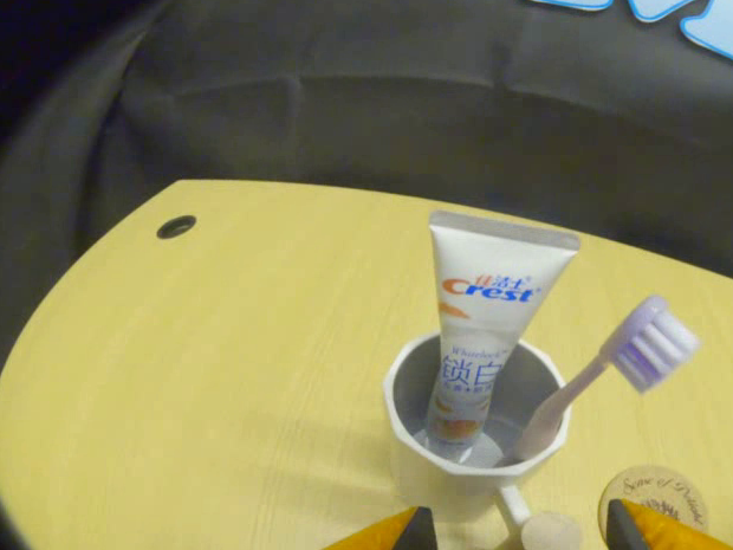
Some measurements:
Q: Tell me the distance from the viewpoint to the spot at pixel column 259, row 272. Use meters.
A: 0.410 m.
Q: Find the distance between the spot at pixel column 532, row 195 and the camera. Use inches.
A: 20.8 in.
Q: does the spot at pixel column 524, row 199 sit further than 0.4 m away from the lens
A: Yes.
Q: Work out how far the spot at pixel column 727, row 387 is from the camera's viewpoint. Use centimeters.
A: 24.2 cm.
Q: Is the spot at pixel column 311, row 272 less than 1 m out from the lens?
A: Yes.
